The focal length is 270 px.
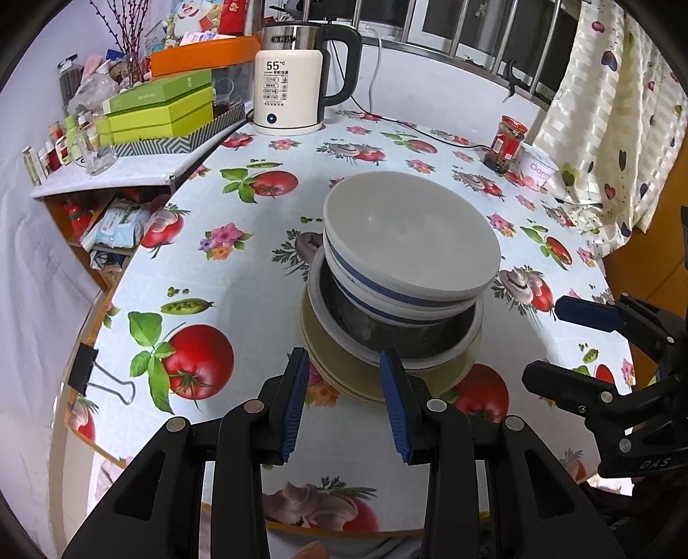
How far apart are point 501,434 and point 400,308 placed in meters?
0.079

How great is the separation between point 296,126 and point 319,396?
18.27 inches

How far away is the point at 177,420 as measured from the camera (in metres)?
0.065

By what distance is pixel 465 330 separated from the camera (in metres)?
0.165

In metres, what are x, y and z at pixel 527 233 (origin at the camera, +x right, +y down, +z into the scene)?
(0.313, -0.094, 0.361)

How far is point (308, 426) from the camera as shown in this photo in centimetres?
17.4

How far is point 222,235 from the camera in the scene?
270mm

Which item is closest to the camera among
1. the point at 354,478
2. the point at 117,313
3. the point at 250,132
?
the point at 354,478

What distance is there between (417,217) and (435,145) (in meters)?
0.484

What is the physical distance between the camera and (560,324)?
257 mm

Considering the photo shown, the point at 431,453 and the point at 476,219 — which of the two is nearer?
the point at 431,453

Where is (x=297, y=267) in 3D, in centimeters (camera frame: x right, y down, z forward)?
(-4.4, -2.1, 25.6)

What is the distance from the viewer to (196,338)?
0.200m

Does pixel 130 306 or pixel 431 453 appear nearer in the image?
pixel 431 453

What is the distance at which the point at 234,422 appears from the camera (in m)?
0.068

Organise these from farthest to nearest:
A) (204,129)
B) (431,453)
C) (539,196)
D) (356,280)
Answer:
(539,196)
(204,129)
(356,280)
(431,453)

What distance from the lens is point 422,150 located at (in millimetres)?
477

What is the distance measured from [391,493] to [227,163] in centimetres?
46.3

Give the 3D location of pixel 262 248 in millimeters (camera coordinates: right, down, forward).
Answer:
(-83, -42, 265)

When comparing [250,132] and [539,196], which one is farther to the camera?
[539,196]

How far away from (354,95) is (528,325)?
73.5 cm

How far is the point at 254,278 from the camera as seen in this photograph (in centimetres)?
24.3

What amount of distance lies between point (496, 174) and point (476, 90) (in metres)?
0.325
